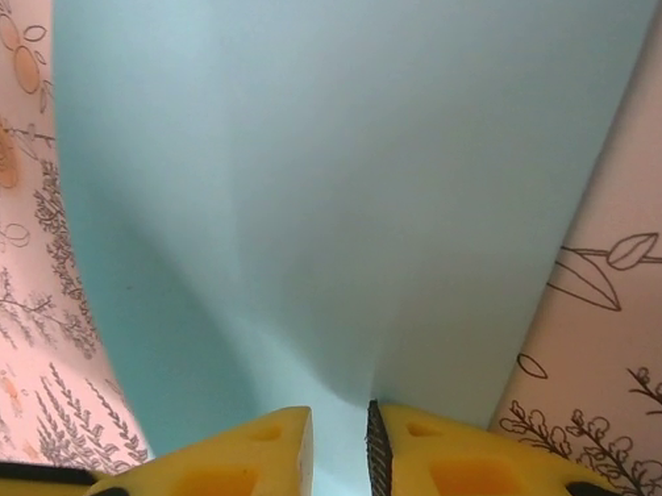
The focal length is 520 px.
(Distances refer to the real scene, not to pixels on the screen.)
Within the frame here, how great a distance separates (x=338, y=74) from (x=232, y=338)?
0.213ft

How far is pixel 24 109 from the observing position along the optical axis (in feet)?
0.452

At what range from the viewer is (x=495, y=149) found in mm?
64

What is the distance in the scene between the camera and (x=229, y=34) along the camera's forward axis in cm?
8.3

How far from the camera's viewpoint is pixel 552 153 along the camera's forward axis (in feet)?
0.199

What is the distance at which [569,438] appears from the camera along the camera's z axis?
0.075 metres

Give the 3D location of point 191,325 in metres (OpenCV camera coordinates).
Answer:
(-0.033, 0.018, 0.123)

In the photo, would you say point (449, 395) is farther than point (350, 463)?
No

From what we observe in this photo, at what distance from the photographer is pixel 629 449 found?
69mm

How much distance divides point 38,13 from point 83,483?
0.357 ft

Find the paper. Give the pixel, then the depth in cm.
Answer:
(349, 153), 7.8 cm

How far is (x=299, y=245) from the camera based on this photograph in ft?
0.301

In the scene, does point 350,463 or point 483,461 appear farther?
point 350,463

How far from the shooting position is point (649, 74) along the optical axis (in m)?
0.052

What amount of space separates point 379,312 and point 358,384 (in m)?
0.018

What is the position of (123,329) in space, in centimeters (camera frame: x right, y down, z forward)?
(-5.8, 2.3, 14.5)
